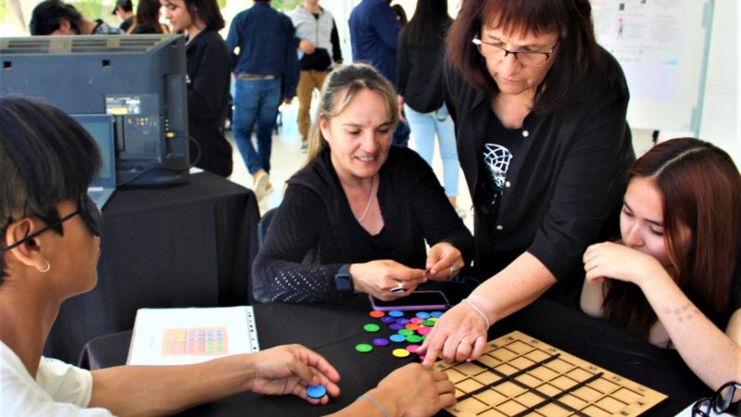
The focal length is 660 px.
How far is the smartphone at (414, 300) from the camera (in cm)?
138.3
